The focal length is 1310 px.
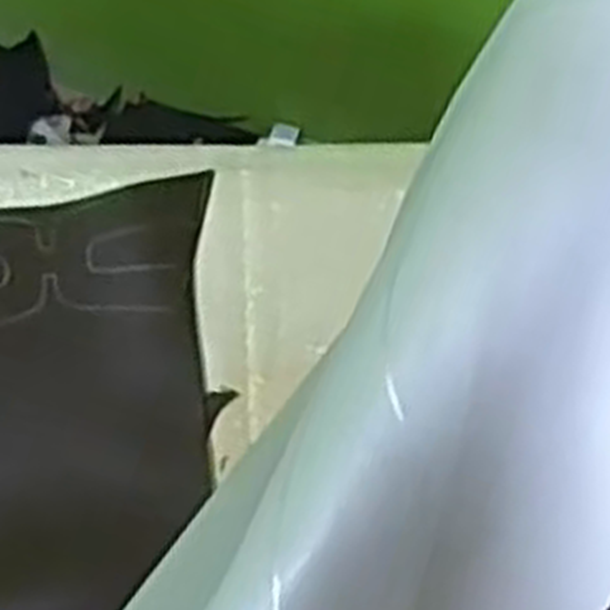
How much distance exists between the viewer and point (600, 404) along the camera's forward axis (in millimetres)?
317

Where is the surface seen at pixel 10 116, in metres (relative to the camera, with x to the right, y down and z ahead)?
(-0.368, -0.235, 1.640)

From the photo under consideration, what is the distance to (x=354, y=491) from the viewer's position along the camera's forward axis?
0.998ft

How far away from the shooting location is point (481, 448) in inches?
12.21

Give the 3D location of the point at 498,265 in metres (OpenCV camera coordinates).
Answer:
(0.044, -0.009, 0.308)

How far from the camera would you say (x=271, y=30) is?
4.751ft

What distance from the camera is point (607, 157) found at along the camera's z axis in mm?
308

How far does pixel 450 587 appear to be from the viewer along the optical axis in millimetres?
318

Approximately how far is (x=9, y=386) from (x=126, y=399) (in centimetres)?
7.5

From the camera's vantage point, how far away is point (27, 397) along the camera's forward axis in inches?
31.94

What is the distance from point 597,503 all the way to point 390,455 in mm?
57

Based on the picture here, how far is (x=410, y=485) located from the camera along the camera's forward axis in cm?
30.6

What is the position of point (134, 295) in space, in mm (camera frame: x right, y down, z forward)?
(-109, -6, 837)

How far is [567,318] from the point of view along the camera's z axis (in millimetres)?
309

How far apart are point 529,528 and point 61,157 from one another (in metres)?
0.62
